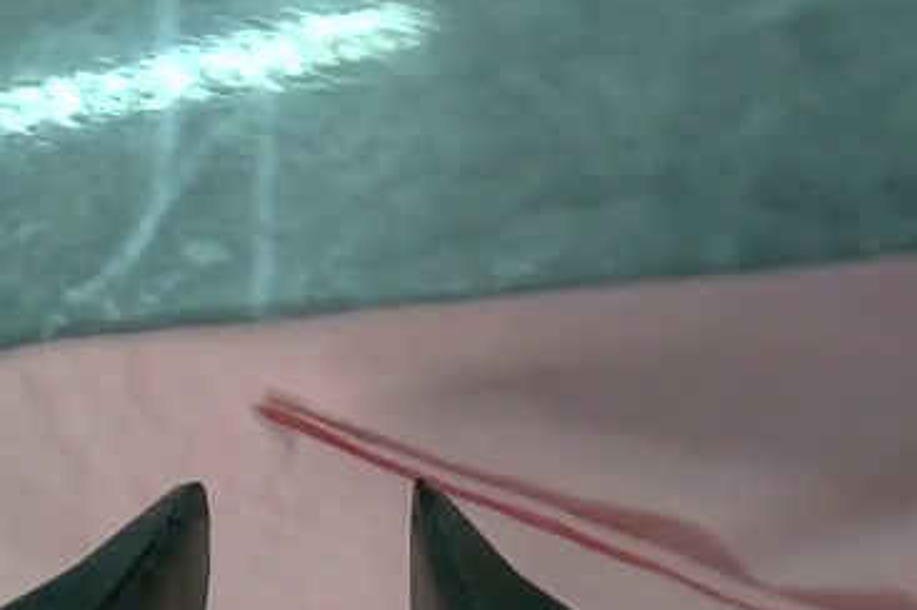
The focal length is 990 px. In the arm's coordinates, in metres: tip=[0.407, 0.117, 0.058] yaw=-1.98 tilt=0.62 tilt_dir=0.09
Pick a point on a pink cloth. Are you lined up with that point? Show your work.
Pink cloth: pixel (850, 468)
Going straight down, the gripper lands at: (386, 416)
Error right in the image ≈ 0.081 m
Error up in the image ≈ -0.001 m
Image right, in the arm's axes = (cos(yaw), sin(yaw)) = (cos(-1.98), sin(-1.98)) = (-0.398, -0.917)
Image up, in the arm's axes = (-sin(yaw), cos(yaw)) = (0.917, -0.398)
Move = error right × image right + error up × image up = 0.081 × (-0.398, -0.917) + (-0.001) × (0.917, -0.398) = (-0.033, -0.074) m
New position = tip + move = (0.407, 0.117) + (-0.033, -0.074) = (0.374, 0.043) m
Distance to move = √((-0.033)² + (-0.074)²) = 0.081 m
Lined up (within 0.02 m)? 0.081 ≥ 0.02, so no
